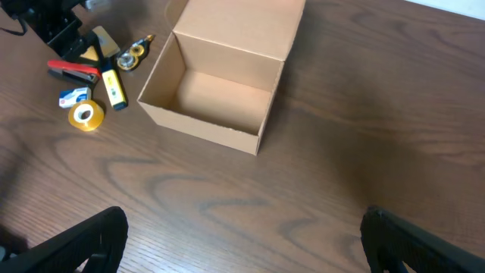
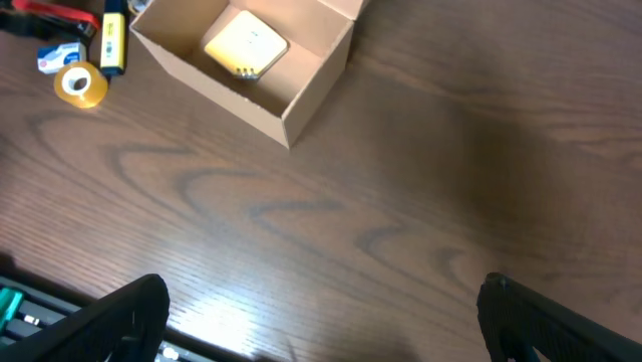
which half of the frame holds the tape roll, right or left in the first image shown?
left
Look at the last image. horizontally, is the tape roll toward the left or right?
left
